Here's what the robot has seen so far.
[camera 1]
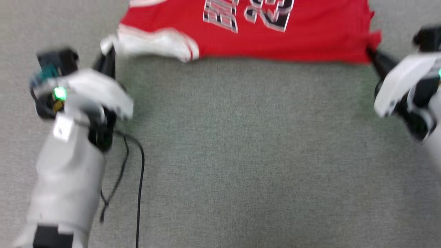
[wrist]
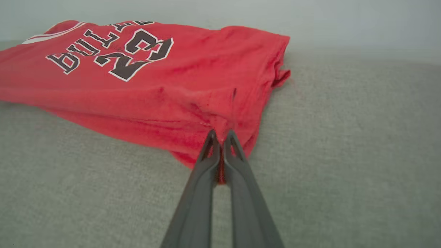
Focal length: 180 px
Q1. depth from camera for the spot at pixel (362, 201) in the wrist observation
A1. 0.131m

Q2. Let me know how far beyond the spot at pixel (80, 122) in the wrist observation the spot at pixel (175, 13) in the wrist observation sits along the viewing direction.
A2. 0.175m

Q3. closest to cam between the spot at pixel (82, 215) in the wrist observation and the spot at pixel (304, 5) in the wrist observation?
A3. The spot at pixel (82, 215) in the wrist observation

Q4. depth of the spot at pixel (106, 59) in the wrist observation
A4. 0.221m

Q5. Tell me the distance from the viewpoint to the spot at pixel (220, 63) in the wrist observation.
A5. 0.207m

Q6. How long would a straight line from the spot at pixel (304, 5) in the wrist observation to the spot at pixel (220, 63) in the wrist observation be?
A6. 0.219m

